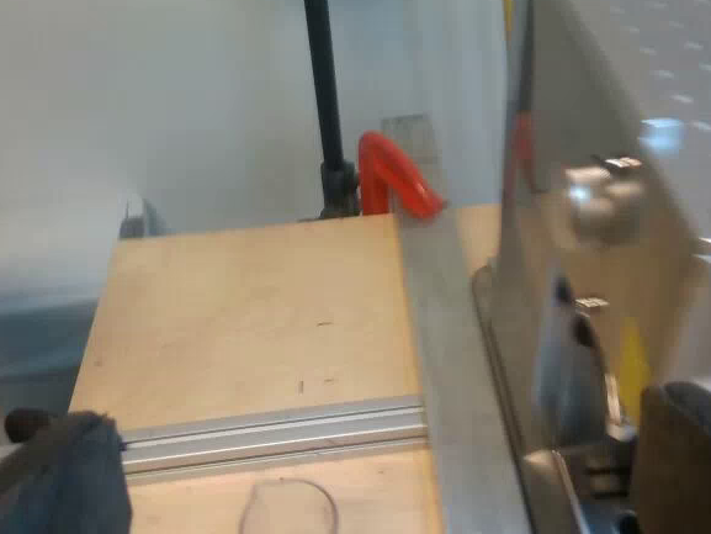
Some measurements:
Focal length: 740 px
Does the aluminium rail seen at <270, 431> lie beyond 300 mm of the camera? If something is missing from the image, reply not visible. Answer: Yes.
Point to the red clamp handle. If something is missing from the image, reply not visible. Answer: <393, 175>
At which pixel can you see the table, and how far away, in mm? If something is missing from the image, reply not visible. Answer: <233, 329>, 667 mm
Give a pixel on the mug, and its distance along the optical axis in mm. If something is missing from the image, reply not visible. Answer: not visible
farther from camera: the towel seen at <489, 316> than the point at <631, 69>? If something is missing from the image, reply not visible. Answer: not visible
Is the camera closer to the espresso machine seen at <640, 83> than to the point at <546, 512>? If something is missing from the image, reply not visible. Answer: Yes.
